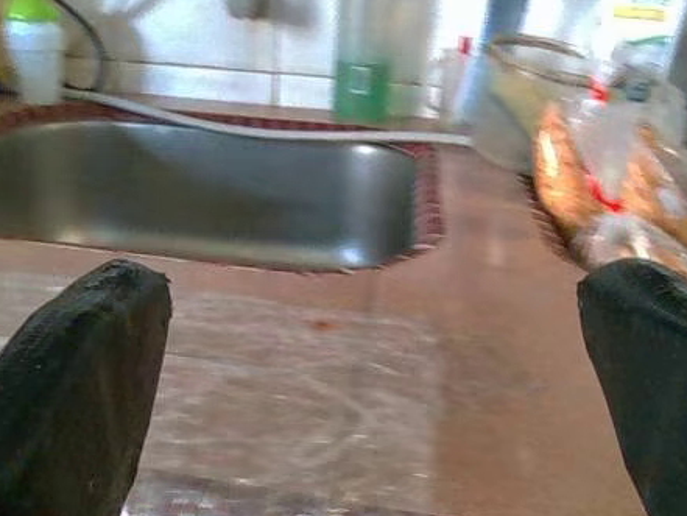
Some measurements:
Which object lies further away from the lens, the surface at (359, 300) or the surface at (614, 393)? surface at (359, 300)
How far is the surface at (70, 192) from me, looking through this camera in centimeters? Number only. 65.8
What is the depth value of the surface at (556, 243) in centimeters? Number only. 39.4
